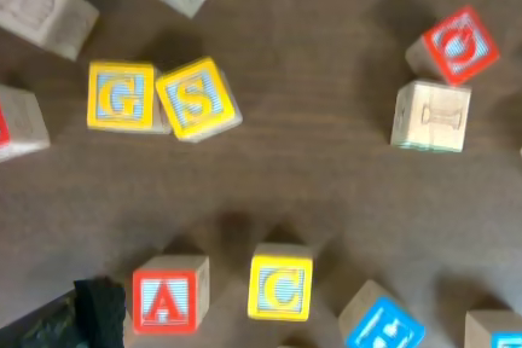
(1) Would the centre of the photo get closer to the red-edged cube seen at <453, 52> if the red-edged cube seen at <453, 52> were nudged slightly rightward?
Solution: no
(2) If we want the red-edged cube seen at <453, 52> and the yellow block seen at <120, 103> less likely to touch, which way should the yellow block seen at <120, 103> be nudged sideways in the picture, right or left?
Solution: left
